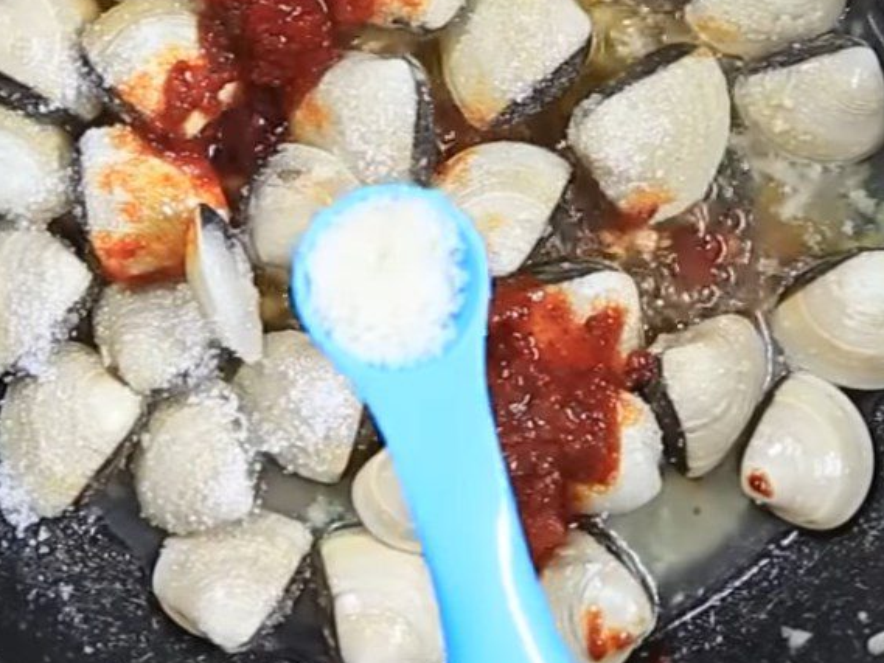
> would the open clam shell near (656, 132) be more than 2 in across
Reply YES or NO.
NO
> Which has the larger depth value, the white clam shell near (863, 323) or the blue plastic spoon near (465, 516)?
That would be the white clam shell.
